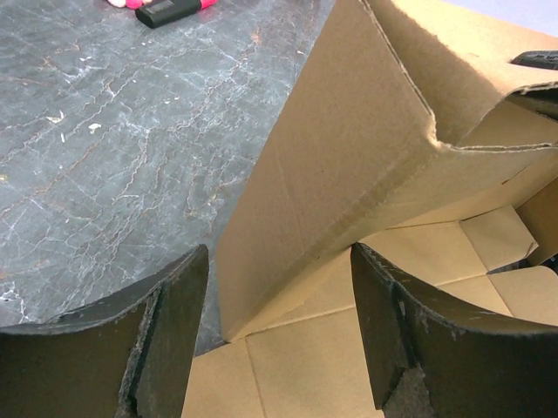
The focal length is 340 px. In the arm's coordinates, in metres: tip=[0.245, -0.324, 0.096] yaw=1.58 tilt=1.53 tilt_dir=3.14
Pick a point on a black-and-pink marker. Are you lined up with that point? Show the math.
Black-and-pink marker: at (158, 13)
Spot straight below the gripper: (280, 252)
Offset right in the picture ≈ -0.108 m
Offset up in the picture ≈ 0.280 m
Picture right, in the arm's axes = (cos(yaw), sin(yaw)) = (cos(1.58), sin(1.58)) = (-0.009, 1.000)
Picture up, in the arm's axes = (-sin(yaw), cos(yaw)) = (-1.000, -0.009)
Move = offset right * picture right + offset up * picture up = -0.108 * (-0.009, 1.000) + 0.280 * (-1.000, -0.009) = (-0.279, -0.111) m
New position = tip + move = (0.245, -0.324) + (-0.279, -0.111) = (-0.034, -0.435) m
Length of the move = sqrt((-0.279)^2 + (-0.111)^2) = 0.300 m
Lined up (within 0.02 m)? 0.300 >= 0.02, so no
